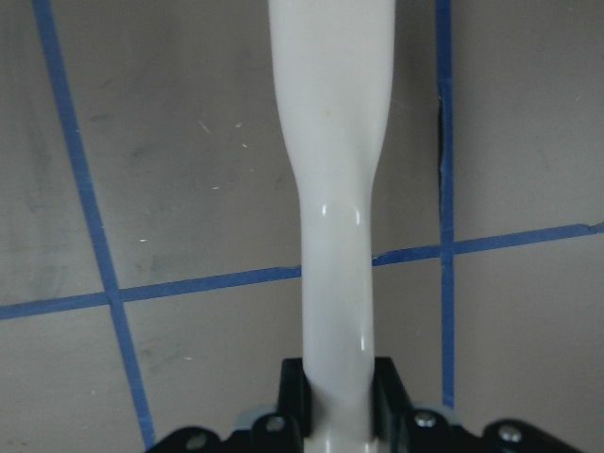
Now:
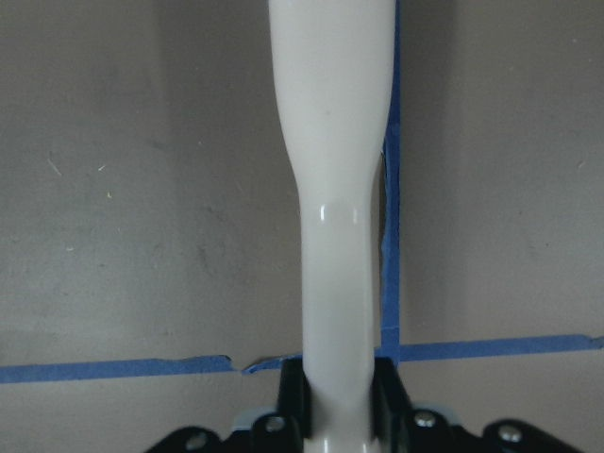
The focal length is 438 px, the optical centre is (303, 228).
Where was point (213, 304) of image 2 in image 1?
hidden
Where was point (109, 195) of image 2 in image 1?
[243, 145]
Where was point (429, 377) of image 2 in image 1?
[476, 265]
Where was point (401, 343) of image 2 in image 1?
[455, 240]
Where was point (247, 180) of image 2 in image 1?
hidden
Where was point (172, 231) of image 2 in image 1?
[289, 169]
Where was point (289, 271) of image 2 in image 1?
[374, 192]
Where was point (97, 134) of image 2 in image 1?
[235, 100]
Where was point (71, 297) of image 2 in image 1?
[215, 225]
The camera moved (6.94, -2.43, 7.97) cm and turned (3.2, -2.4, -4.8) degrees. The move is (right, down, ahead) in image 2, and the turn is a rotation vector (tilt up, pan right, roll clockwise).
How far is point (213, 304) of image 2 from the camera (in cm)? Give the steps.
Match in image 1: hidden, so can't triangulate
Depth ≈ 22.3 cm
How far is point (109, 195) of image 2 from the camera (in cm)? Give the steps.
Match in image 1: (243, 145)
Lens distortion: small
Corrected for the turn = (243, 145) rotated by (-3.2, 2.4, 4.8) degrees = (268, 167)
Parallax in x = 268 - 109 = 159 px
Pixels from centre = 268 - 303 = -35 px
Depth = (focal length · move right - pixels from centre · move ahead) / parallax = (438 · 6.94 - (-35) · 7.97) / 159 = (3039.72 - (-278.95)) / 159 = 3318.67 / 159 = 20.9 cm
